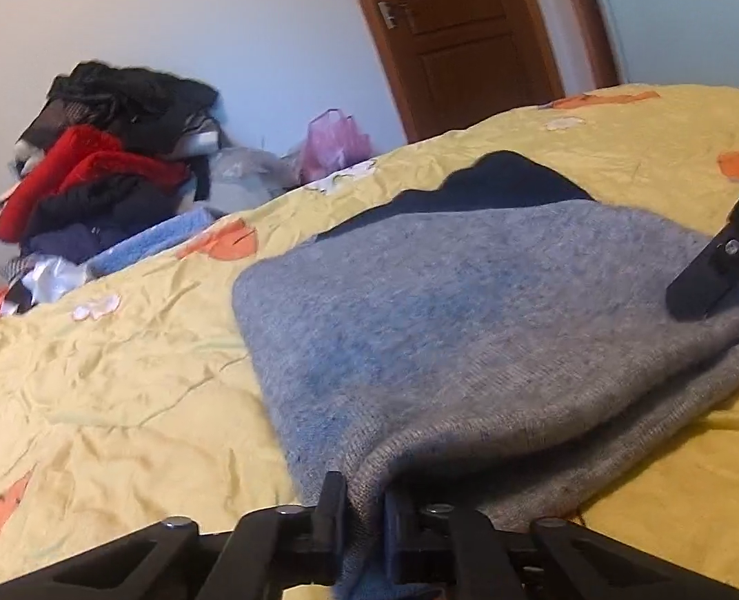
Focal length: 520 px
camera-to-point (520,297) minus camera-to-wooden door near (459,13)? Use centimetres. -196.2 cm
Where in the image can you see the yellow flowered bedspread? (94,384)
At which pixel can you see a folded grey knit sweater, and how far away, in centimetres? (480,330), 17.9 cm
